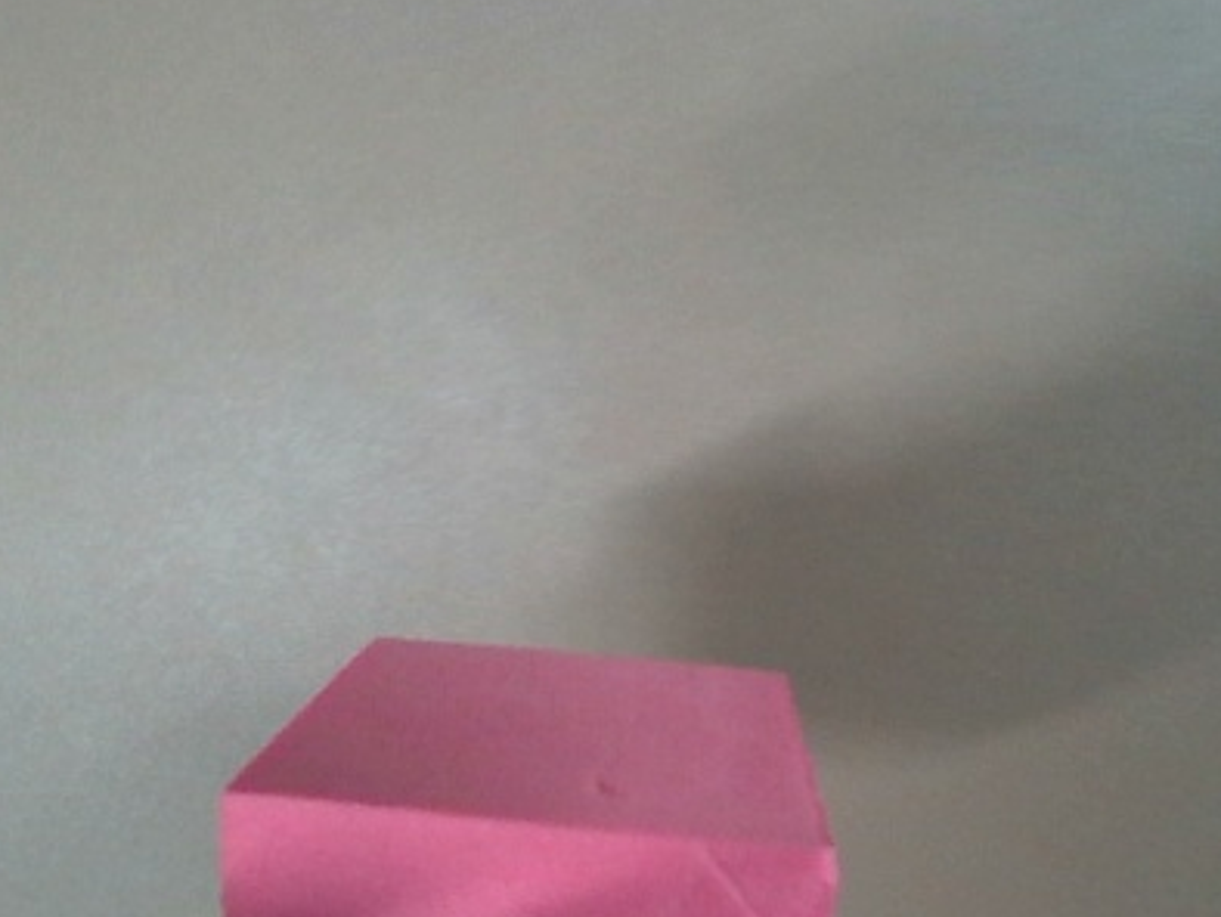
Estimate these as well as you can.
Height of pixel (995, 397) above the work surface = 0 millimetres
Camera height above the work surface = 258 millimetres
